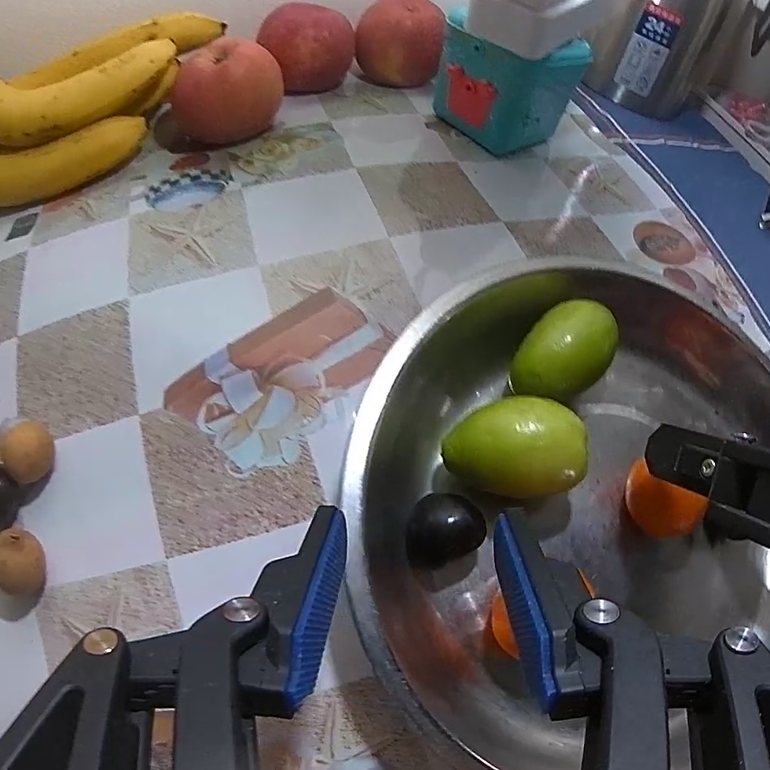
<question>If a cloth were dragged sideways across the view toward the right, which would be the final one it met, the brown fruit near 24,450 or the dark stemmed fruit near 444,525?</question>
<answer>the dark stemmed fruit</answer>
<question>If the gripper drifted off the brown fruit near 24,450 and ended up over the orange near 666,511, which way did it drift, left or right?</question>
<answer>right</answer>
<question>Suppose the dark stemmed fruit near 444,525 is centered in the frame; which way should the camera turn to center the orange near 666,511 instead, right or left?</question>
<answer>right</answer>
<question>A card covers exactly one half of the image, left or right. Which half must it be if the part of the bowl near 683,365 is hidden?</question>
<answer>right</answer>
